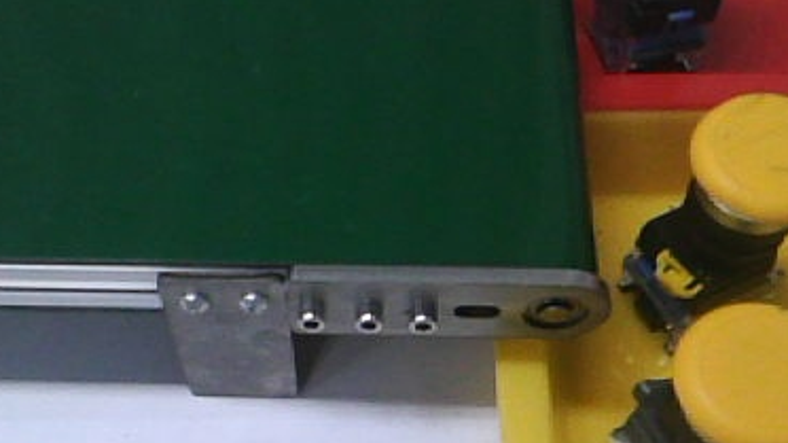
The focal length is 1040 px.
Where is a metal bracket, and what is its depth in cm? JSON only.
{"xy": [227, 319], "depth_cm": 28.1}
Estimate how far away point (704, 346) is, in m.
0.240
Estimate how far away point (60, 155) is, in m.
0.284
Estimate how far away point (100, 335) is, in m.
0.337
